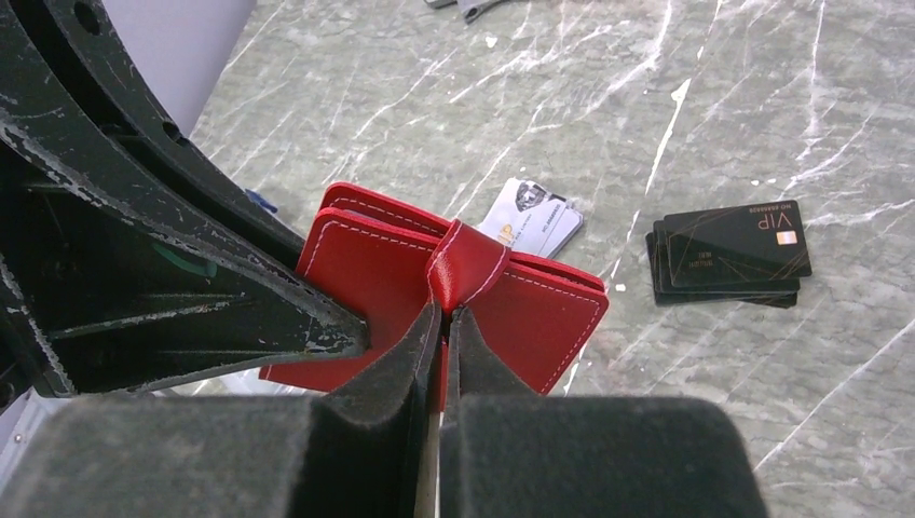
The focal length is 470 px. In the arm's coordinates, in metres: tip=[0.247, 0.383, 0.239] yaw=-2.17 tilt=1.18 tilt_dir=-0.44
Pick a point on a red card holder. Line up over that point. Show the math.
Red card holder: pixel (388, 258)
Going straight down, the gripper lands at: (567, 359)
Error right in the picture ≈ -0.010 m
Error up in the picture ≈ 0.014 m
Picture right, in the arm's axes = (cos(yaw), sin(yaw)) = (cos(-2.17), sin(-2.17)) = (-0.564, -0.826)
Picture up, in the arm's axes = (-sin(yaw), cos(yaw)) = (0.826, -0.564)
Move = error right · picture right + error up · picture up = -0.010 · (-0.564, -0.826) + 0.014 · (0.826, -0.564) = (0.017, 0.000) m
New position = tip + move = (0.247, 0.383) + (0.017, 0.000) = (0.264, 0.383) m
Distance to move = √(0.017² + 0.000²) = 0.017 m
Lined up to begin with (within 0.02 m)? 0.017 < 0.02, so yes
